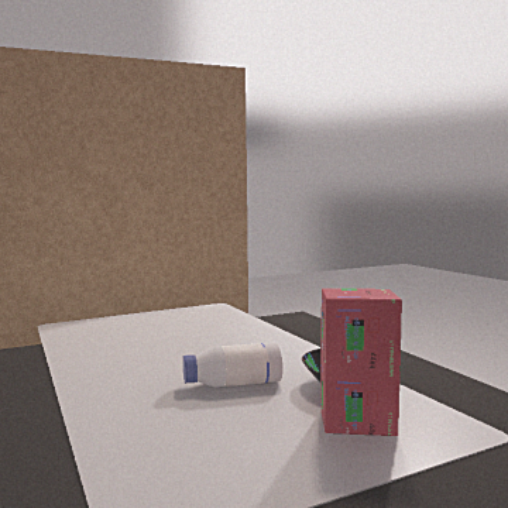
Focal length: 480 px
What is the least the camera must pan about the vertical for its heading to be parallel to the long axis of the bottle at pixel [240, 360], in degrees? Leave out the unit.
76
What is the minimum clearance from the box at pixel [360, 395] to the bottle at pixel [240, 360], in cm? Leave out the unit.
6.4
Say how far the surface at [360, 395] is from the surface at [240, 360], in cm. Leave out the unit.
14.1
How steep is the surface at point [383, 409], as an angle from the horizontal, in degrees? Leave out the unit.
90
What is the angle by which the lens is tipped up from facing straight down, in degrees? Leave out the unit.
83
